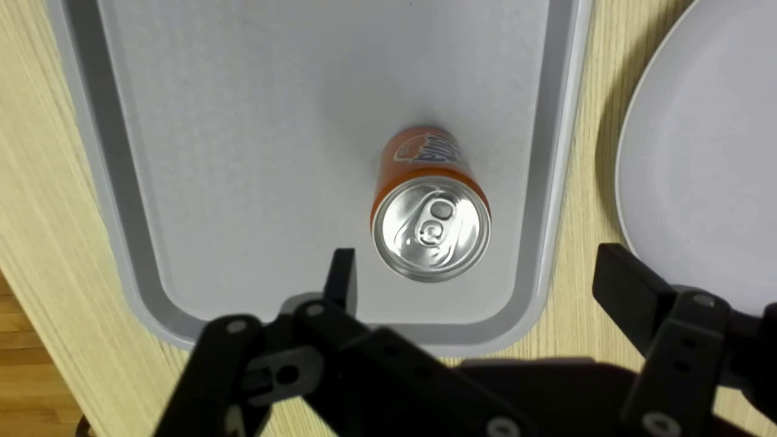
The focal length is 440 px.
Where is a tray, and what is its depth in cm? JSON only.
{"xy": [243, 182], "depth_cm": 30.4}
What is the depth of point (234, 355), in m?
0.094
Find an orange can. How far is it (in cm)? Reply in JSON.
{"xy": [433, 203], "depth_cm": 19.7}
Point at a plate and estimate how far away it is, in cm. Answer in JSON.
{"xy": [716, 152], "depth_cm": 29.0}
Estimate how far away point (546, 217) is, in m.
0.294
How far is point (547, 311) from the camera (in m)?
0.343
